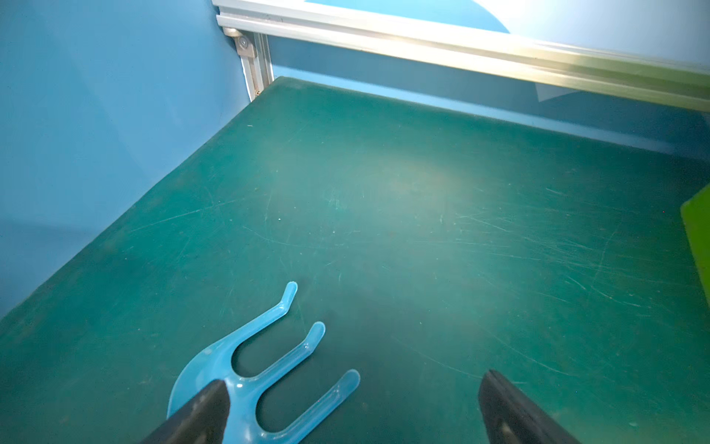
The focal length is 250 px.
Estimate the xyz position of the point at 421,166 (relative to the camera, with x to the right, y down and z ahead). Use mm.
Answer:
(76, -74, 268)

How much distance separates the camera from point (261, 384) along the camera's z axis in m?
0.140

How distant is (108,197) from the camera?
0.235 metres

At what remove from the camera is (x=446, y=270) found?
0.642 feet

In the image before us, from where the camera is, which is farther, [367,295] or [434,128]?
[434,128]

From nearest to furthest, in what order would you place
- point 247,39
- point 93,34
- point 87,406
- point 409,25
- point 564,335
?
point 87,406
point 564,335
point 93,34
point 409,25
point 247,39

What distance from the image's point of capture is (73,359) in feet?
0.474

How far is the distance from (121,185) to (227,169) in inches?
4.07

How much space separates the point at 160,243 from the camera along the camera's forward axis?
0.193m

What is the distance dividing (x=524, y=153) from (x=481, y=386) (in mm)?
299

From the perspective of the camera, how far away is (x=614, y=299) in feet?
0.627

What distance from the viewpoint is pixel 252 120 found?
0.984 ft

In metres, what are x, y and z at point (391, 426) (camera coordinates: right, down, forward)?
(0.022, 0.094, 0.136)

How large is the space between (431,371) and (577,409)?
8.7cm

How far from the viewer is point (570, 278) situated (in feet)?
0.653

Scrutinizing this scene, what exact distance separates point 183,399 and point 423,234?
0.624ft

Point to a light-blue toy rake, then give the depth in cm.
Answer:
[241, 388], 13.6 cm

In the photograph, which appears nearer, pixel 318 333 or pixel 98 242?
pixel 318 333
